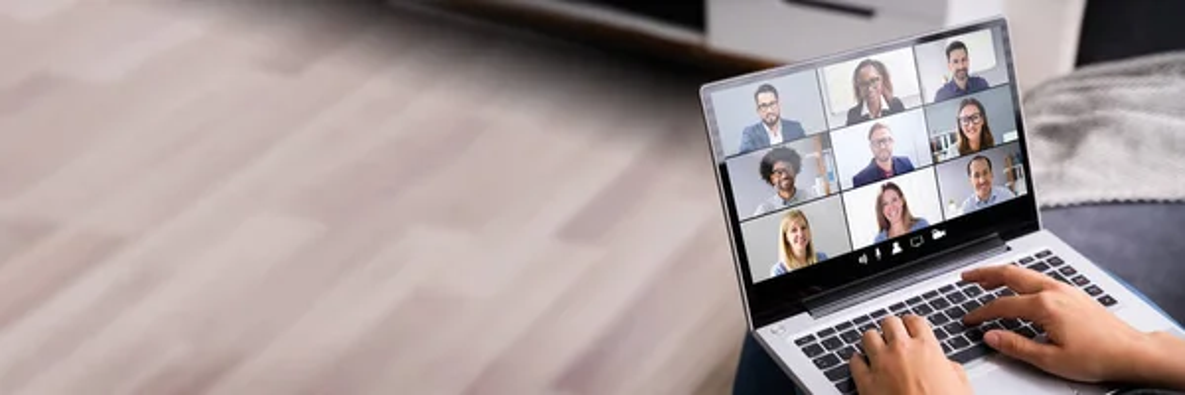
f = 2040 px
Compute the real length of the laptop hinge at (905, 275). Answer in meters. 0.20 m
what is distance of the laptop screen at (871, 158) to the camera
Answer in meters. 1.98 m
